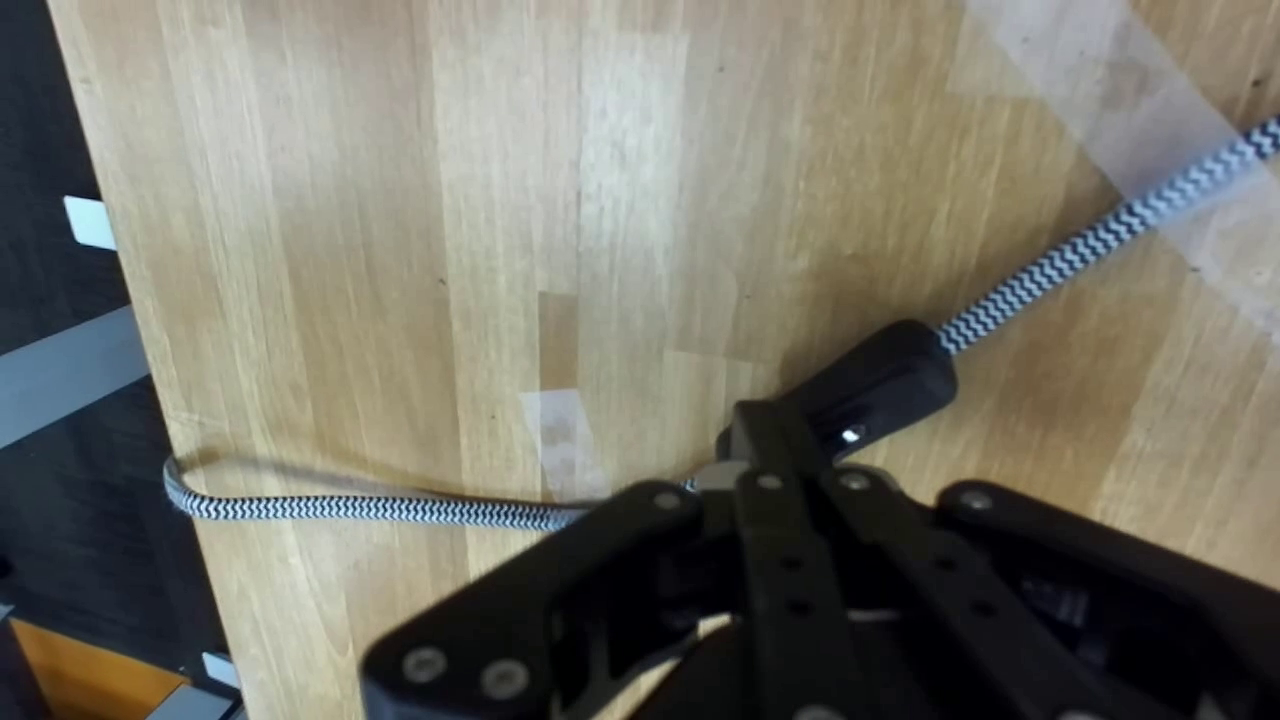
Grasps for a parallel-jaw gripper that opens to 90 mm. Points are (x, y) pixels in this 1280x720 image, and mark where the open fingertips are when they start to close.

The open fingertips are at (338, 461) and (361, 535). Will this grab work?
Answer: Yes

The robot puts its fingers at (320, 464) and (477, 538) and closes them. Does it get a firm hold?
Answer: No

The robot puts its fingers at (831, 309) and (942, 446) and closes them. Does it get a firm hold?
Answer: Yes

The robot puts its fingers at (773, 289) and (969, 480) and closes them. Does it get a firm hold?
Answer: Yes

